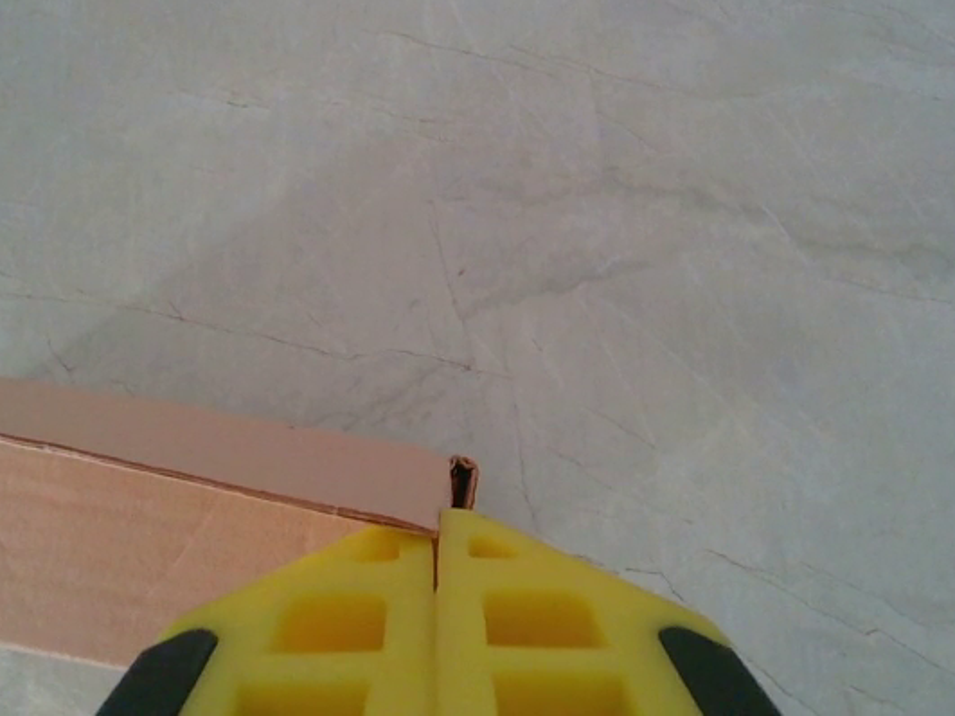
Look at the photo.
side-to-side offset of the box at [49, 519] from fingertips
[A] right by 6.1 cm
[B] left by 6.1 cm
B
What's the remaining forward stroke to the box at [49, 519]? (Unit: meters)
0.016 m
